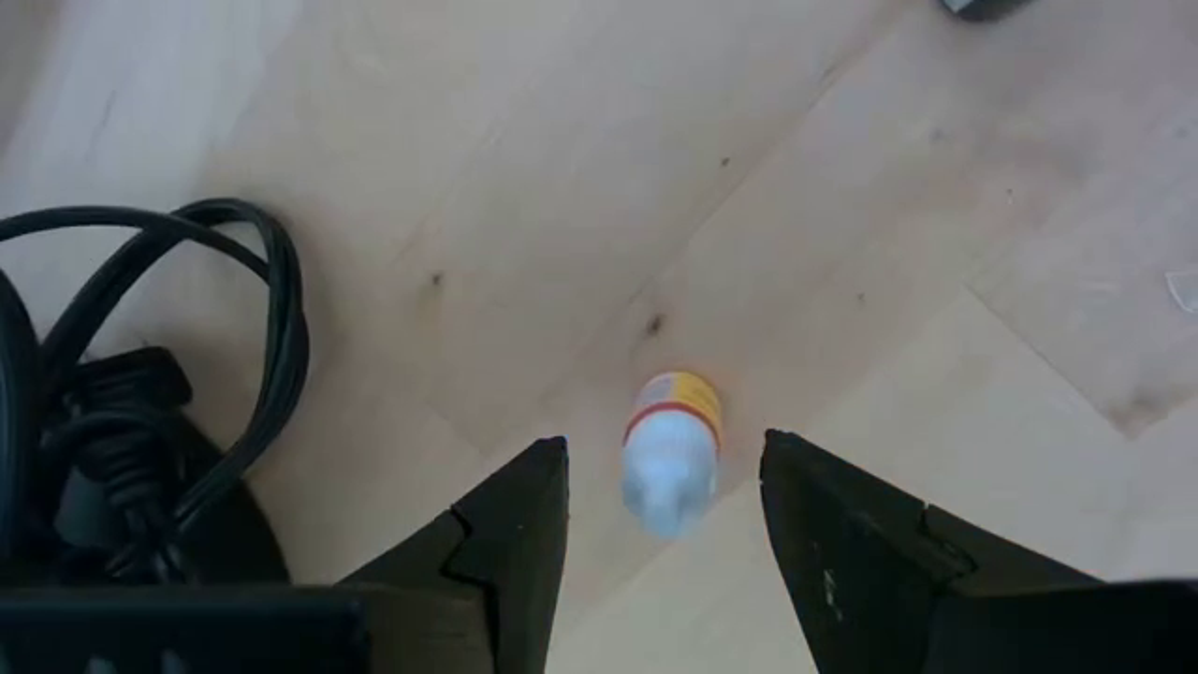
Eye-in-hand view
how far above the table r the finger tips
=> The tips are 3.1 cm up.
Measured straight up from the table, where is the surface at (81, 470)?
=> It's 4.1 cm up.
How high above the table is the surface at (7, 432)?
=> It's 4.4 cm up.
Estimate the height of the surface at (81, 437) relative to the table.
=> It's 4.0 cm up.
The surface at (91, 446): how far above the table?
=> It's 4.0 cm up.
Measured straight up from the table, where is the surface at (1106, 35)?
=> It's 0.0 cm up.
